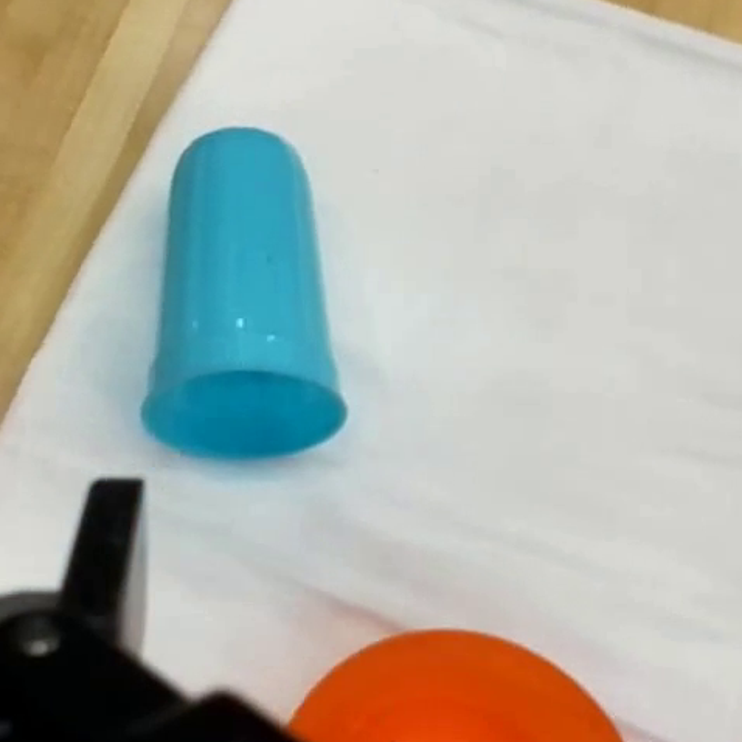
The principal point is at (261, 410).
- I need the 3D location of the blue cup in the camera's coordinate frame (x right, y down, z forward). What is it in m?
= [-0.003, -0.045, 0.417]
